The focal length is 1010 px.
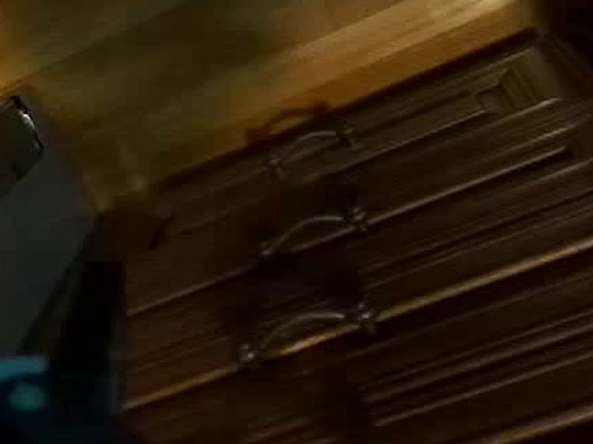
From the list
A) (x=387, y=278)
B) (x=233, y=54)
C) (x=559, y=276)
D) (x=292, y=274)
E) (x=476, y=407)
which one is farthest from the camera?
(x=233, y=54)

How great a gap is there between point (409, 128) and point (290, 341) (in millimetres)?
373

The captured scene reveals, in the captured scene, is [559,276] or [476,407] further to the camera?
[559,276]

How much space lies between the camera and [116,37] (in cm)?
118.8

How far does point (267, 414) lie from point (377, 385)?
0.067 meters

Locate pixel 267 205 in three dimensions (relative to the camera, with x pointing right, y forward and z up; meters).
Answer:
(-0.028, 0.933, 0.015)

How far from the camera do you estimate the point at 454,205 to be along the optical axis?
0.748 meters

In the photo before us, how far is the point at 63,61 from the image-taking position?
120.0 cm

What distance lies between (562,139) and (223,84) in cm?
52.5

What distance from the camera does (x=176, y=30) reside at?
1184 millimetres

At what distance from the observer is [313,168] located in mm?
986

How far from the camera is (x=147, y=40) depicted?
118.8 cm

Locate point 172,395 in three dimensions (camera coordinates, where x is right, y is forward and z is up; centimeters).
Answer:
(-8.1, 65.0, -11.2)

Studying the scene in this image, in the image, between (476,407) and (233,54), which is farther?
(233,54)

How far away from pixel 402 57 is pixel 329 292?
557mm

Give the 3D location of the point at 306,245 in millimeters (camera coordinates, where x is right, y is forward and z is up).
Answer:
(6, 802, -18)

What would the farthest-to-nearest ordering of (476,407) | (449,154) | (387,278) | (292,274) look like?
(449,154) > (292,274) > (387,278) > (476,407)

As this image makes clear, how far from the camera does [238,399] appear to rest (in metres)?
0.608

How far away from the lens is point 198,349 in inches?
27.65

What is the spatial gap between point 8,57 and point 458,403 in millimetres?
862

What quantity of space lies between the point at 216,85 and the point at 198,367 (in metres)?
0.597

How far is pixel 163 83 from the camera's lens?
1.208 meters

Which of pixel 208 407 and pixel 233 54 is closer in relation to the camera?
pixel 208 407
